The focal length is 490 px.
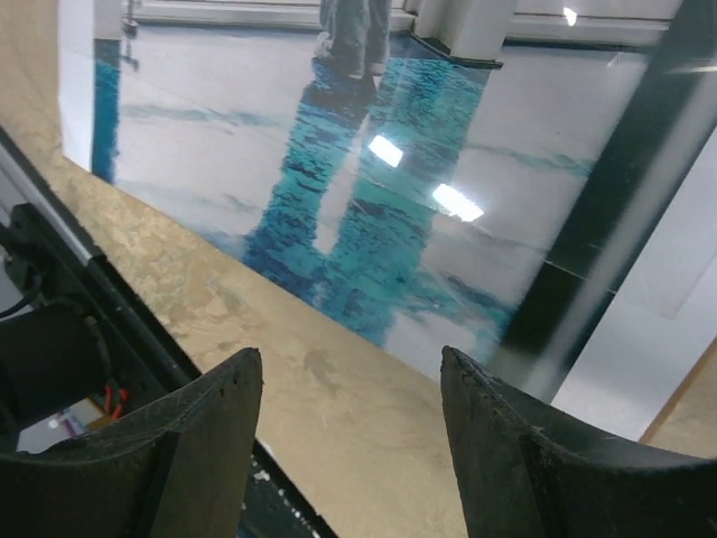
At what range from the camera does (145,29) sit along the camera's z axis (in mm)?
209

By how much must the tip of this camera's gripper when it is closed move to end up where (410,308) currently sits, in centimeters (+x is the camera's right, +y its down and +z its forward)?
(2.2, -1.4, 2.9)

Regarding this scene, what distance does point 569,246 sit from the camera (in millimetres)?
143

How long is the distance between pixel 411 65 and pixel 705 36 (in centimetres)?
7.6

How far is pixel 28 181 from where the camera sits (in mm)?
305

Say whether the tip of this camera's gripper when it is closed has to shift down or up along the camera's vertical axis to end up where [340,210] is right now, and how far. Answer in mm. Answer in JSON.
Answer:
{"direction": "up", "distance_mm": 50}

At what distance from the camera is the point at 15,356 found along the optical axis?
10.02 inches

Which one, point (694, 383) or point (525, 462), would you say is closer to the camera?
point (525, 462)

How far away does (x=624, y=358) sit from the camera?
0.471 feet

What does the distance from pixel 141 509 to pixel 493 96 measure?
13.4 centimetres

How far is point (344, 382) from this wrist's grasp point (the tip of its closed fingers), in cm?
6.8

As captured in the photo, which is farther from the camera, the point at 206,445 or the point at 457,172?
the point at 457,172

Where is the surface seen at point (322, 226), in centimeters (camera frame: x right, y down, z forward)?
(-1.4, -1.6, 18.9)

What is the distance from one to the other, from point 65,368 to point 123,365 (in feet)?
0.10

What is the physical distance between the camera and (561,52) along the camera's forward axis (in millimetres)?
131

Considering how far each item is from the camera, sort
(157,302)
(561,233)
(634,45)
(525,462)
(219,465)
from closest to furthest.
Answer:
(525,462)
(219,465)
(634,45)
(561,233)
(157,302)

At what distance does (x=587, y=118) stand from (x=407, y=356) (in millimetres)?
99

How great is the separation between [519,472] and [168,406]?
6.6 cm

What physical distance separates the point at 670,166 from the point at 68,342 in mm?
299

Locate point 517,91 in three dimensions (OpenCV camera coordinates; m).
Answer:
(0.045, -0.051, 0.140)

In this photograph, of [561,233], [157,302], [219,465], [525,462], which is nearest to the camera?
[525,462]

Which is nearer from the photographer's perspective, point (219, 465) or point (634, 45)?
point (219, 465)

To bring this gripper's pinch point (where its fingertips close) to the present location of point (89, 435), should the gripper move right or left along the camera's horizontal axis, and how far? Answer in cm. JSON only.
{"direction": "left", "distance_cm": 4.3}

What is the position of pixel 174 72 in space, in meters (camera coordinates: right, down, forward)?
(-0.079, -0.084, 0.207)

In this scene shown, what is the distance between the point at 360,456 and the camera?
22.0 cm

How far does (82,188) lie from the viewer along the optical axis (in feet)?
0.90

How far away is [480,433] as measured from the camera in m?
0.10
